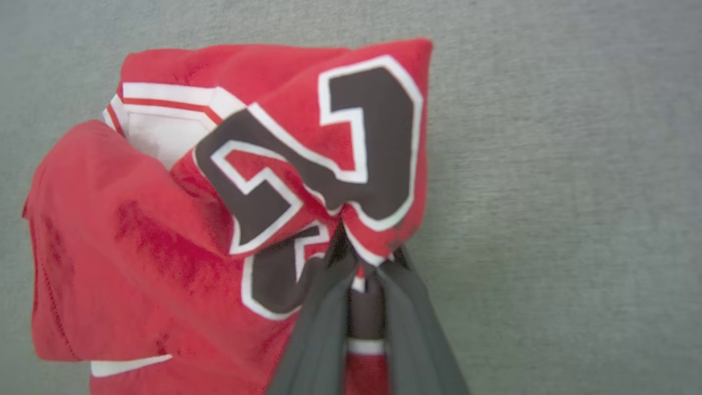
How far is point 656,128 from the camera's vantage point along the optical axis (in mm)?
126

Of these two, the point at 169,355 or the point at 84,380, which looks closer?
the point at 169,355

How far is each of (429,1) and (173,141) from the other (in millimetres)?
156

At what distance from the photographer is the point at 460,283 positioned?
0.13 m

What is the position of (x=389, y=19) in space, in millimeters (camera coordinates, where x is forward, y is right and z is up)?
(168, 21, 97)

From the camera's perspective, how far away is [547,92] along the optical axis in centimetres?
14.0

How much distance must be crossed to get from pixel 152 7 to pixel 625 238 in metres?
0.31

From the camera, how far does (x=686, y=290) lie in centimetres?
11.2

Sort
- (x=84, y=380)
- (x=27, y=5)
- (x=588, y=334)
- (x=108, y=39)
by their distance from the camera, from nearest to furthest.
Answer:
1. (x=588, y=334)
2. (x=84, y=380)
3. (x=108, y=39)
4. (x=27, y=5)

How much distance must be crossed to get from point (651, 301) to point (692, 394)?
1.48 inches

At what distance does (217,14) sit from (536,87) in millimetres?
193

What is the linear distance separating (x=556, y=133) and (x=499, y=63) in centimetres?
4.3

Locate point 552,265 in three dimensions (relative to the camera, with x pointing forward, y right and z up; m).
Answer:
(0.126, 0.085, -0.028)

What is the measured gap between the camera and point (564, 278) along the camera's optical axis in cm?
12.4

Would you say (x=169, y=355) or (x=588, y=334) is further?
(x=169, y=355)

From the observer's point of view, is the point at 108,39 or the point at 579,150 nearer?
the point at 579,150

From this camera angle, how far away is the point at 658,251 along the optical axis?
0.385 ft

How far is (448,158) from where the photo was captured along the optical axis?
0.472 ft

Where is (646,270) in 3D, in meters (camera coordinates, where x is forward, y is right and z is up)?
(0.117, 0.120, -0.030)

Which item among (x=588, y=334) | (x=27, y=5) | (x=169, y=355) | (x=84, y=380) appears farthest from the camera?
(x=27, y=5)

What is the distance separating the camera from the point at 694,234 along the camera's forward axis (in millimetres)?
115

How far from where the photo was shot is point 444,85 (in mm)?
152
